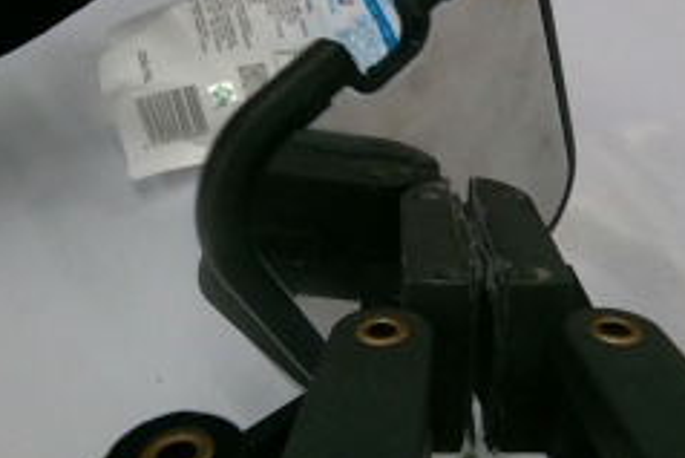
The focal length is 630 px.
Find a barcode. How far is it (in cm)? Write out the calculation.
Pixel: (171, 113)
Edges: (142, 122), (199, 109)
Size in the image = √((199 − 142)² + (122 − 109)²) = 58 px
Real size ≈ 2.9 cm
Distance = focal length × real size ÷ size in the image = 630 × 2.9 ÷ 58 = 31.5 cm
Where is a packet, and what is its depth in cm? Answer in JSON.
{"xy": [197, 53], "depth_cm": 33.1}
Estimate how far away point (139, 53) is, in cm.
32.7
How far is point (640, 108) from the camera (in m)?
0.281
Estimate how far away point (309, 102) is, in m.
0.095
